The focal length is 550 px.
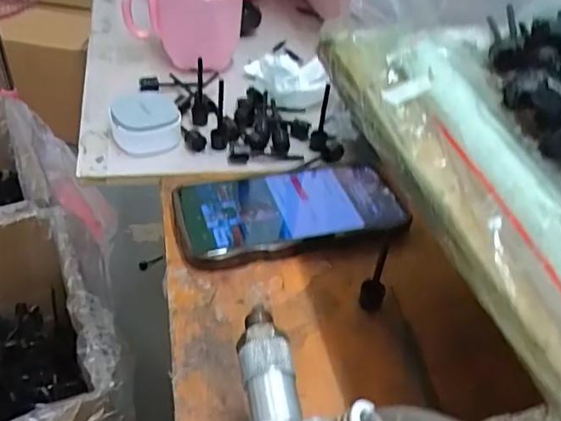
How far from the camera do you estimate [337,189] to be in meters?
0.414

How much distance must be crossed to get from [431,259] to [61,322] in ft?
2.184

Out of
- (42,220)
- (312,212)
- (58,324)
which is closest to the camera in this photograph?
(312,212)

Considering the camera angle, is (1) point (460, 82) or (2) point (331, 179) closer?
(1) point (460, 82)

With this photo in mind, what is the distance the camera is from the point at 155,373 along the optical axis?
1248mm

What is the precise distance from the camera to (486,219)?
213 millimetres

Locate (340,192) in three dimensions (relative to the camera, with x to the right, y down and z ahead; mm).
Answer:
(45, -13, 413)

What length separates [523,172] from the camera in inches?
8.58

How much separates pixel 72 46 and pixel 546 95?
123.5 cm

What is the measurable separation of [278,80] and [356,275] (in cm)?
20.6

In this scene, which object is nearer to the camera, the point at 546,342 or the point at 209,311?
the point at 546,342

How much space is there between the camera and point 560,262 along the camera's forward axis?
0.185 m

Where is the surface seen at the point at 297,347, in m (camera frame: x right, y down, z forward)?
(0.010, 0.081, 0.329)

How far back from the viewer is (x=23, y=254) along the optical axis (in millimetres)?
765

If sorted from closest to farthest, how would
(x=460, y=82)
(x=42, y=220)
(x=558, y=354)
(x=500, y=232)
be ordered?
1. (x=558, y=354)
2. (x=500, y=232)
3. (x=460, y=82)
4. (x=42, y=220)

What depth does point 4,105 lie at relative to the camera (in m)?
0.943

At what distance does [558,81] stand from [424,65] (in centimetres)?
6.8

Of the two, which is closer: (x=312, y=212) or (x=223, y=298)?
(x=223, y=298)

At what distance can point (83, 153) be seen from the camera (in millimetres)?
449

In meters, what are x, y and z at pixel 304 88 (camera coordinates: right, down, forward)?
(0.022, -0.110, 0.504)

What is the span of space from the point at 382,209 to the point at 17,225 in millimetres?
536

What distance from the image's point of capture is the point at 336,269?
14.78 inches

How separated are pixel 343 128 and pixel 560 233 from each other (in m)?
0.312
